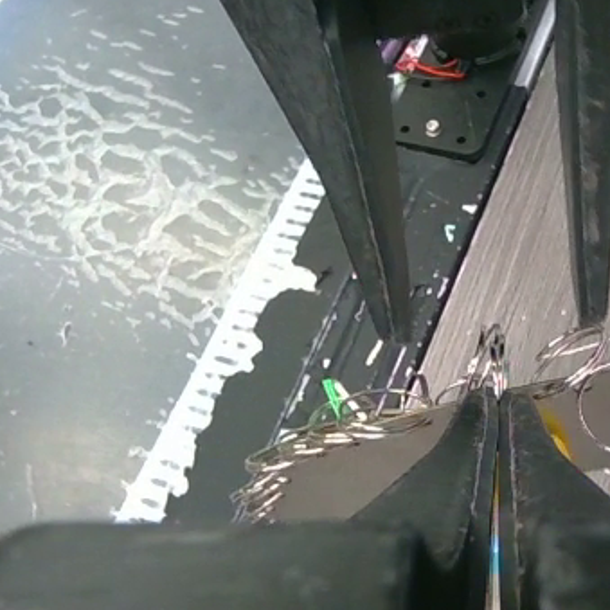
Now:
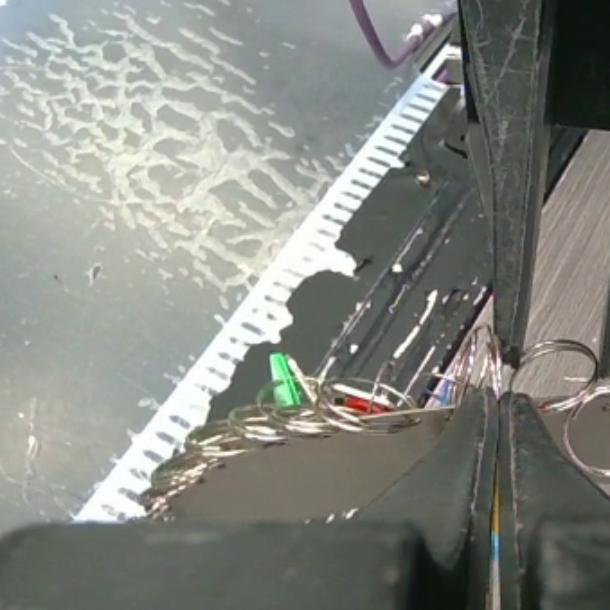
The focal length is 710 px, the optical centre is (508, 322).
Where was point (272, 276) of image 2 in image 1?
[237, 304]
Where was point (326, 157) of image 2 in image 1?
[271, 174]
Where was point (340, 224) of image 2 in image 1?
[295, 239]
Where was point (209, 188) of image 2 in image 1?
[163, 227]
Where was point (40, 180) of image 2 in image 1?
[0, 250]
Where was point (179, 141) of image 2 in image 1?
[126, 185]
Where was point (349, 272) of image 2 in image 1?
[311, 287]
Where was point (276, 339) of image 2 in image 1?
[249, 367]
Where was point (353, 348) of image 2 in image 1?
[326, 362]
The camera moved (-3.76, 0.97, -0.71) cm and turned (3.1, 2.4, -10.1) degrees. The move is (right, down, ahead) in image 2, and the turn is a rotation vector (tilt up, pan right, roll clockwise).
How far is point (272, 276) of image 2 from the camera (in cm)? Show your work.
In image 1: (237, 304)
Lens distortion: small
With the camera's turn undone = (237, 304) rotated by (-3.1, -2.4, 10.1) degrees = (207, 292)
Disparity in x = 207 - 272 = -65 px
Pixels from centre = 207 - 508 = -301 px
Depth = (focal length * move right - pixels from centre * move ahead) / disparity = (710 * (-3.76) - (-301) * (-0.71)) / (-65) = (-2669.6 - 213.71) / (-65) = -2883.31 / (-65) = 44.4 cm
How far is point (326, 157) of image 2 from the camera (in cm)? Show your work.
In image 1: (271, 174)
Lens distortion: small
With the camera's turn undone = (271, 174) rotated by (-3.1, -2.4, 10.1) degrees = (267, 170)
Disparity in x = 267 - 326 = -59 px
Pixels from centre = 267 - 508 = -241 px
Depth = (focal length * move right - pixels from centre * move ahead) / disparity = (710 * (-3.76) - (-241) * (-0.71)) / (-59) = (-2669.6 - 171.11) / (-59) = -2840.71 / (-59) = 48.1 cm
